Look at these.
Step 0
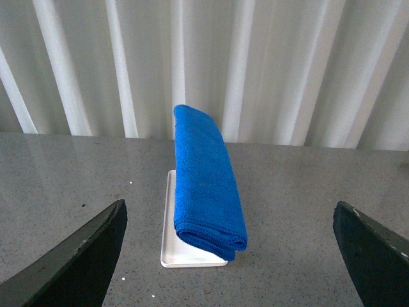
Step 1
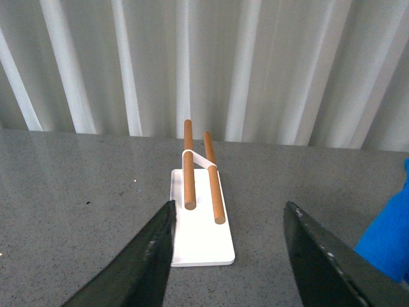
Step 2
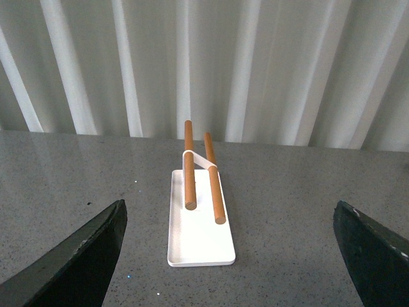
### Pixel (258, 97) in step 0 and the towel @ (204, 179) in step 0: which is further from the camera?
pixel (258, 97) in step 0

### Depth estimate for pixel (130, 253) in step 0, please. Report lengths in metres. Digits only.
0.401

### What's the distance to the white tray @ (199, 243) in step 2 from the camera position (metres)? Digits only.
0.417

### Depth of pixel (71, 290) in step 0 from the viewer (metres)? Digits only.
0.066

